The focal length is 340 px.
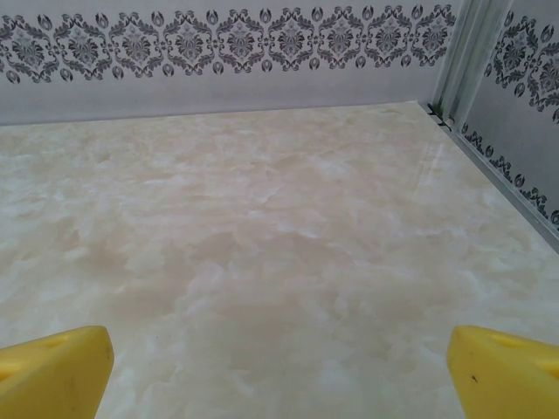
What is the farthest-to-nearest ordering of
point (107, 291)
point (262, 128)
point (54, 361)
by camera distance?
point (262, 128)
point (107, 291)
point (54, 361)

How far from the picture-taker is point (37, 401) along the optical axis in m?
0.066

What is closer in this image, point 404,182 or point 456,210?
point 456,210

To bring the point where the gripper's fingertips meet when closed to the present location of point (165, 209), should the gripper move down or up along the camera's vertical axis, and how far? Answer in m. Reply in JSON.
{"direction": "up", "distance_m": 0.039}

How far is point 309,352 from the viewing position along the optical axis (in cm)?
19.9

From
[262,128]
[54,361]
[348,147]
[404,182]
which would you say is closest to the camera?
[54,361]

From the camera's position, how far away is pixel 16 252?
247mm

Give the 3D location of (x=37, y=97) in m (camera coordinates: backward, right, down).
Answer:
(-0.397, -0.284, -0.136)

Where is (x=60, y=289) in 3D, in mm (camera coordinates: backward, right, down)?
(-225, -145, 51)

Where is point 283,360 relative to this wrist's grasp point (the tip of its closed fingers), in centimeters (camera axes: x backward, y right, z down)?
(-10.2, 0.1, 4.8)

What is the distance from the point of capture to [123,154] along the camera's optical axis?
342 millimetres

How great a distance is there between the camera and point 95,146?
351 millimetres

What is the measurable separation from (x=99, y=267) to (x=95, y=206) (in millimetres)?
69

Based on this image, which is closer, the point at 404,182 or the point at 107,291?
the point at 107,291

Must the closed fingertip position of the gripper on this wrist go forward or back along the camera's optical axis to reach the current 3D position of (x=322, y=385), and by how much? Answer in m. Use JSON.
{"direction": "forward", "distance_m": 0.092}

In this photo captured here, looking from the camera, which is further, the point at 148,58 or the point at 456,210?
the point at 148,58

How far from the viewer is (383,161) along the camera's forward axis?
1.121ft

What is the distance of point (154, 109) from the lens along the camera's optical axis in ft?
1.376

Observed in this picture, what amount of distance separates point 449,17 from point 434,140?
0.154m

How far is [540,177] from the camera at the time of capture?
1.082 feet

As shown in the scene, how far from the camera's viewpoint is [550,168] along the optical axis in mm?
320

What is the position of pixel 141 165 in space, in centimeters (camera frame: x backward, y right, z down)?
(-32.9, -13.3, -4.6)

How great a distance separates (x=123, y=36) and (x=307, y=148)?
9.33 inches

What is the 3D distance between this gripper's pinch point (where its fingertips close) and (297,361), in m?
0.113

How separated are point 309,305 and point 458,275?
0.359ft

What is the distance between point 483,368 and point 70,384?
0.094 metres

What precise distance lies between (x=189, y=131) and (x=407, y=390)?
31.6 centimetres
